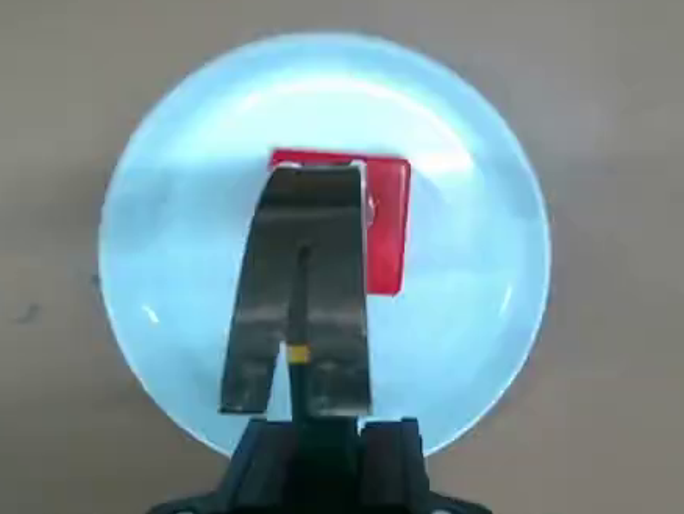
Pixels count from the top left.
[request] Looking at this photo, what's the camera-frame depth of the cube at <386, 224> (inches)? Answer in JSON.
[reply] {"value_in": 8.6}
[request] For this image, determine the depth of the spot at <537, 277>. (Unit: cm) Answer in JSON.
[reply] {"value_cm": 25.6}
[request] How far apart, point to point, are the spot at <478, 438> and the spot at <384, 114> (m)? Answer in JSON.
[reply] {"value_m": 0.154}
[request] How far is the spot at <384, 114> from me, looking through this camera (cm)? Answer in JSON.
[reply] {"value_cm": 25.7}
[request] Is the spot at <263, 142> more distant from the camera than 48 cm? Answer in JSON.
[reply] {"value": false}
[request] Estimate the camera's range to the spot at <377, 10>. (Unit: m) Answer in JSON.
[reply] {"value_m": 0.256}
